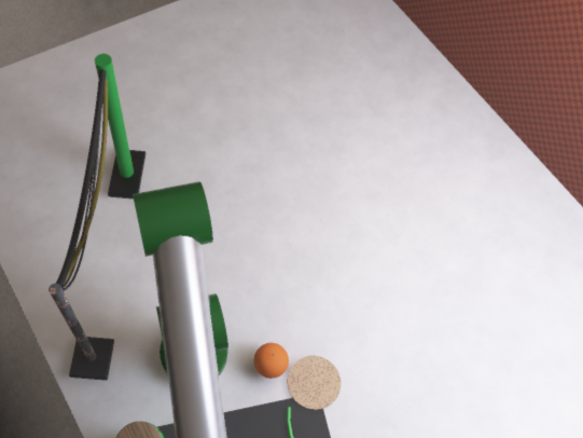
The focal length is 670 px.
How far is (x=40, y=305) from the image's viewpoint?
1.31 metres

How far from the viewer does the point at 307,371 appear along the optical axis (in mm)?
1296

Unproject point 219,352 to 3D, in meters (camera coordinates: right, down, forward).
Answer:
(-0.137, 0.251, 1.265)

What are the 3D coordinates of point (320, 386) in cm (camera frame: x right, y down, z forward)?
(5.5, 32.0, 128.5)

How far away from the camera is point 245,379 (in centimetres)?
128.1

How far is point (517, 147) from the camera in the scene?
161.2 centimetres

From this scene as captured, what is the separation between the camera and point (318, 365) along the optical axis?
51.37 inches

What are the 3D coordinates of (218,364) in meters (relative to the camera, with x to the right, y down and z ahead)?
(-0.137, 0.271, 1.254)

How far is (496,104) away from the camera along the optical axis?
1640 mm

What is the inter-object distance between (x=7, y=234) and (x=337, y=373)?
2.398ft

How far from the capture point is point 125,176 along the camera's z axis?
144.4cm

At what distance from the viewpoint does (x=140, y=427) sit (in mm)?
1106

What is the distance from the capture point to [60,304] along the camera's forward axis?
1.00 meters

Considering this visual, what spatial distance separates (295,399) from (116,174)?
611 mm

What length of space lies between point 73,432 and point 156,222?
129.7 cm
